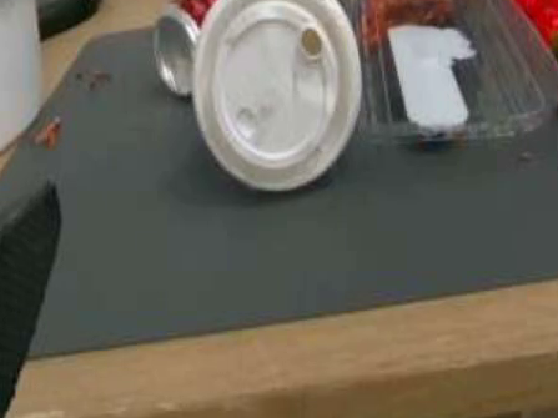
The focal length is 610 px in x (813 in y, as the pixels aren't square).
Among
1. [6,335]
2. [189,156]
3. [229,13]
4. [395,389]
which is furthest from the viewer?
[189,156]

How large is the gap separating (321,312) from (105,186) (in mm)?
173

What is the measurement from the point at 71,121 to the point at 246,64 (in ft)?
0.683

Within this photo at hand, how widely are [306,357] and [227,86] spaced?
0.121 meters

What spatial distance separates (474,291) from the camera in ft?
0.847

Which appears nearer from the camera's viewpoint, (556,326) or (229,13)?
(556,326)

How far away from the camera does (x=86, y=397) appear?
250 mm

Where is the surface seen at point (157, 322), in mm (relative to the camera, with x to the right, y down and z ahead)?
(-54, 38, 275)

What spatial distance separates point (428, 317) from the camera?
0.253 metres

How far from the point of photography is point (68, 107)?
482mm

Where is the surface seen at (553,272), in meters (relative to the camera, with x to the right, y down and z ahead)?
(0.112, 0.019, 0.257)

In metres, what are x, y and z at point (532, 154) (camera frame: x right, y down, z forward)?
(0.133, -0.022, 0.326)

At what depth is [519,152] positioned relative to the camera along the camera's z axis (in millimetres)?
330

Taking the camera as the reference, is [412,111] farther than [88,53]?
No

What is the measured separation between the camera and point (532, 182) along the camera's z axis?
1.012 ft

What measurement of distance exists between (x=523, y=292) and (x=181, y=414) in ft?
0.462

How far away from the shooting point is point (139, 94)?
0.482m

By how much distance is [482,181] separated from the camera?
317mm

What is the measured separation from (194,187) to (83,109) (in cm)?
16.7

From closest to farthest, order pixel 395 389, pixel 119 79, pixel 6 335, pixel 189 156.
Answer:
pixel 6 335 < pixel 395 389 < pixel 189 156 < pixel 119 79

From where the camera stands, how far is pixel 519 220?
0.288 meters

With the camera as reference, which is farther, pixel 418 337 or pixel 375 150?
pixel 375 150

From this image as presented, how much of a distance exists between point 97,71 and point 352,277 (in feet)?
1.137
